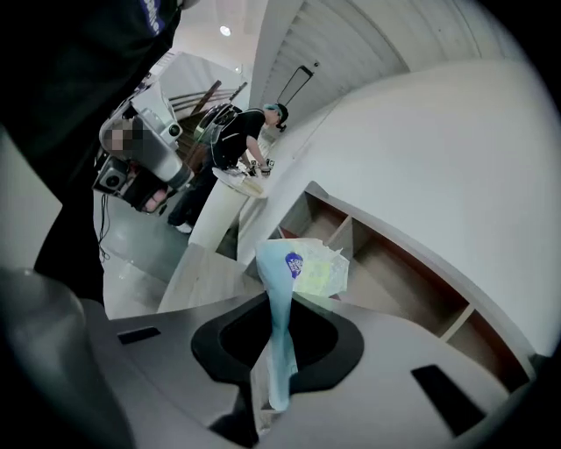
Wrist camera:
Question: What's the camera depth reading for point (308, 209), in centimetres? Spell it out.
Answer: sixty-three centimetres

Question: How far is point (242, 199) located from point (235, 188), in centimetres? Spell it out.
Answer: fifteen centimetres

Question: Which is farther out, point (378, 302) or point (226, 213)?
Answer: point (226, 213)

Question: Tell me the distance from the camera to point (242, 199). I need it in centimetres. Spell it out.
Answer: one hundred ten centimetres

Question: whats closer to the camera point (302, 105) or point (235, 188)
Answer: point (235, 188)

Question: Could you estimate how far point (316, 231) is from the camera, in centimetres? Spell it out.
Answer: sixty centimetres

